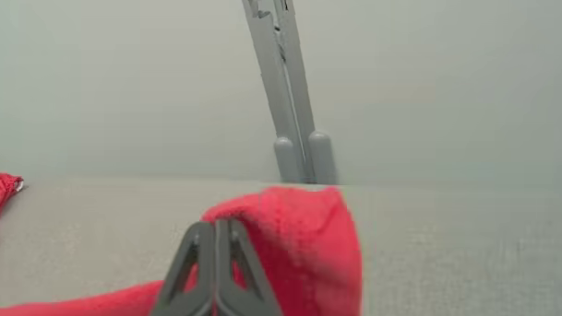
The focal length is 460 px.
(1) For the surface at x=368, y=111 and the surface at x=45, y=78, which is farther from the camera?
Solution: the surface at x=45, y=78
(2) Which sits further from the lens, the surface at x=407, y=168 or the surface at x=9, y=99?
Solution: the surface at x=9, y=99
(3) Give me the depth of the surface at x=340, y=46. I need it in centimeters.
Solution: about 76.1 cm
(4) What distance is the surface at x=72, y=71 from the camera at in centimeters?
Solution: about 91.8 cm
(5) Depth reading at the surface at x=201, y=71 in centimeters?
Solution: about 84.2 cm
(6) How far is the surface at x=9, y=99 from the surface at x=201, y=71 in centimeters?
Solution: about 54.1 cm
